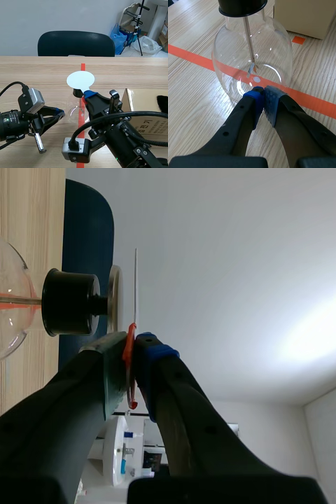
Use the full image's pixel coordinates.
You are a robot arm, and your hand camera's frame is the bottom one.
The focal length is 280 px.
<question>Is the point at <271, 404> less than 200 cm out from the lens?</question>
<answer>no</answer>
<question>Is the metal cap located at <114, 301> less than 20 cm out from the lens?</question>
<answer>yes</answer>
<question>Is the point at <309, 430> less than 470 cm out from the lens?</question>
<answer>yes</answer>
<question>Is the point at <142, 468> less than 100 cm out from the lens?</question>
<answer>no</answer>
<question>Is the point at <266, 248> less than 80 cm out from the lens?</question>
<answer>no</answer>
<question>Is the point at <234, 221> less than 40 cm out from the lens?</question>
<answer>no</answer>
